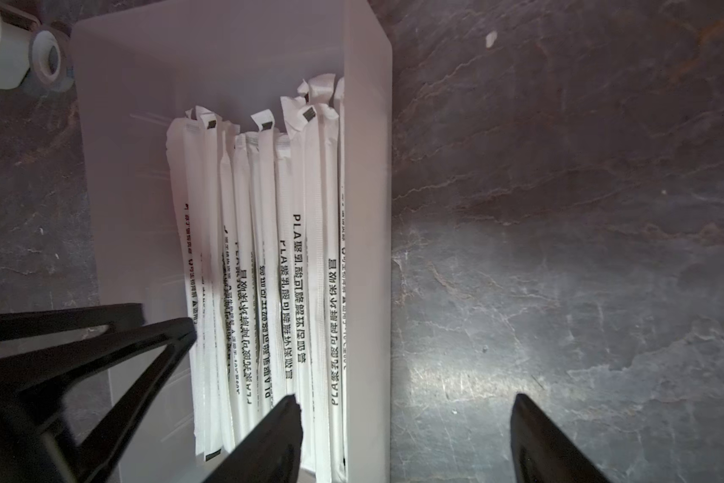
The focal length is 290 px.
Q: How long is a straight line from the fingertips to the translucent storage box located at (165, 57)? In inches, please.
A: about 9.7 in
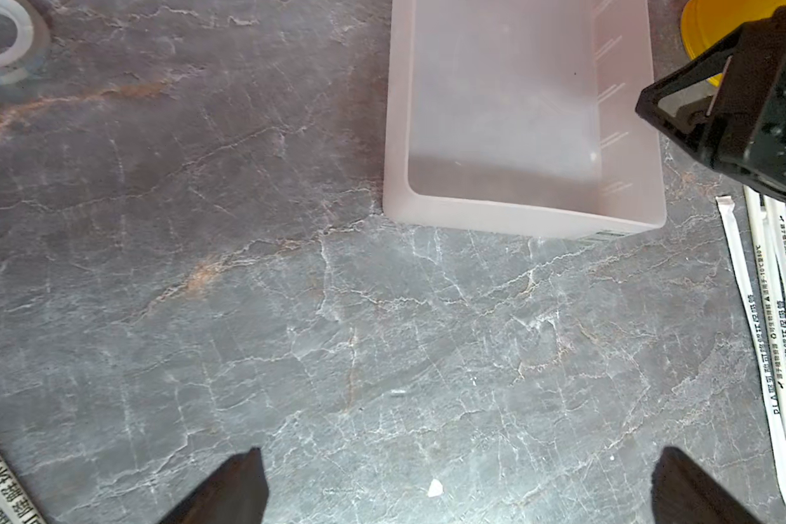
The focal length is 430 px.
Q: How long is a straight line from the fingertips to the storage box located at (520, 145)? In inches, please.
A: about 9.5 in
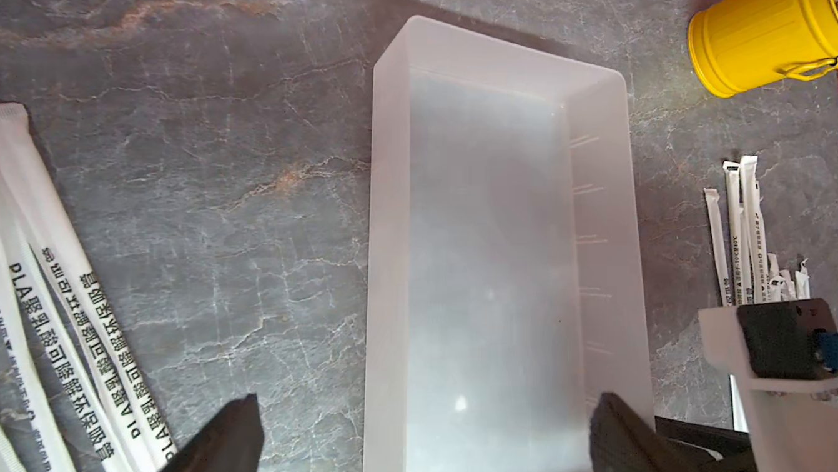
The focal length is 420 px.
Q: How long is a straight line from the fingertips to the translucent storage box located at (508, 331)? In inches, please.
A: about 8.1 in
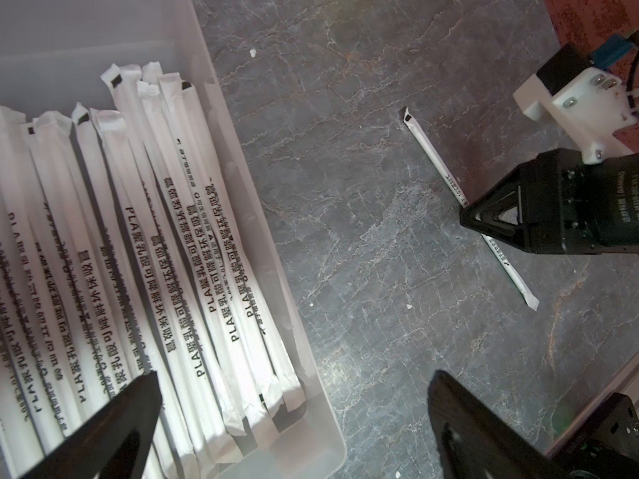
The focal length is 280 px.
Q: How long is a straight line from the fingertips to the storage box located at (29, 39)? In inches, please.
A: about 9.6 in
